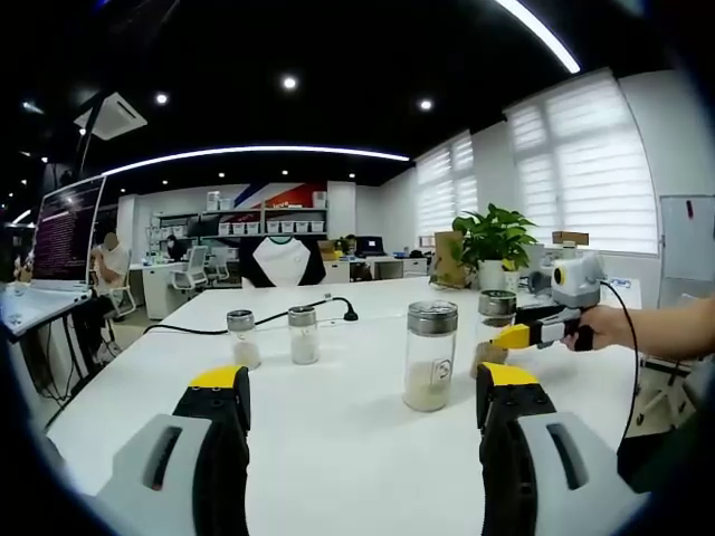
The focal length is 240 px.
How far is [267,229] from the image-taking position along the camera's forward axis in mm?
4672

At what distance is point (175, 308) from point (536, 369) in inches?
144.44

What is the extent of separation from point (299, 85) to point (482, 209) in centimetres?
275.8

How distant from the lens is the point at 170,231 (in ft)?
12.85

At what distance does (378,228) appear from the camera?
18.943 ft

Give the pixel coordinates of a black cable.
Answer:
(279, 316)

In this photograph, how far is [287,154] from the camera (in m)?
4.26

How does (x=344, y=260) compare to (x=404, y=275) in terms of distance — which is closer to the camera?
(x=344, y=260)

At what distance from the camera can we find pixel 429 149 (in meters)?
3.68

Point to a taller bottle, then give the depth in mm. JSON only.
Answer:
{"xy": [429, 355], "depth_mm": 215}

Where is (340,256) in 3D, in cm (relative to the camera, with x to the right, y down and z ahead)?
(-33.9, -11.7, 313.0)

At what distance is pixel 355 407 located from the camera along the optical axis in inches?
9.32

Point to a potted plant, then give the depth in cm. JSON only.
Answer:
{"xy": [489, 240], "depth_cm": 81.1}

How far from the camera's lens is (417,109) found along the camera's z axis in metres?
2.75

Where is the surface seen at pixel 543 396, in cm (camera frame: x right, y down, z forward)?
(7.1, 5.3, 6.2)

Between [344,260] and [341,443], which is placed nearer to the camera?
[341,443]

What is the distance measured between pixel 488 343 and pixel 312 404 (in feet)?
0.76

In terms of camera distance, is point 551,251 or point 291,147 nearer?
point 551,251

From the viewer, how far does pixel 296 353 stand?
0.34 m

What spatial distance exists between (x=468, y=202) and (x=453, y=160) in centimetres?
78.1
